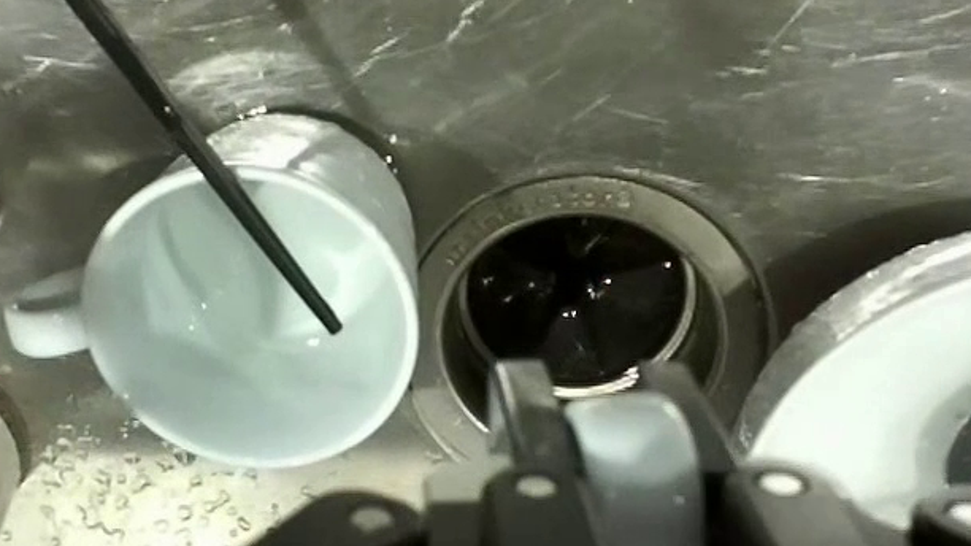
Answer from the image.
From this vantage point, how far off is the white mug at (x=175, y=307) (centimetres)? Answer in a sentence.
From the viewpoint of this photo, the white mug at (x=175, y=307) is 31.2 cm away.
